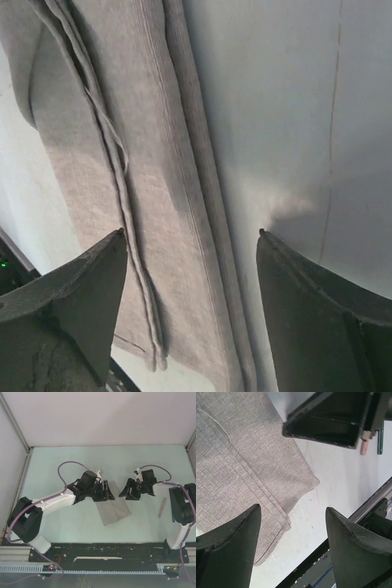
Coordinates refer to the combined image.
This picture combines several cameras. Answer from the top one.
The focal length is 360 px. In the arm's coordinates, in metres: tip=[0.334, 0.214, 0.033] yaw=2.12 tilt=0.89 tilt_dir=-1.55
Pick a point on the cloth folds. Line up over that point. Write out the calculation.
Cloth folds: pixel (148, 149)
Where the gripper would land: (226, 218)
Offset right in the image: about -0.046 m
Offset up in the image: about 0.023 m
Image right, in the arm's axes = (cos(yaw), sin(yaw)) = (cos(2.12), sin(2.12)) = (-0.522, 0.853)
Image up, in the arm's axes = (-sin(yaw), cos(yaw)) = (-0.853, -0.522)
Move = offset right * image right + offset up * image up = -0.046 * (-0.522, 0.853) + 0.023 * (-0.853, -0.522) = (0.004, -0.051) m
New position = tip + move = (0.334, 0.214) + (0.004, -0.051) = (0.338, 0.163) m
Length of the move = sqrt(0.004^2 + (-0.051)^2) = 0.051 m
Lined up before the move (within 0.02 m)? 0.051 >= 0.02, so no
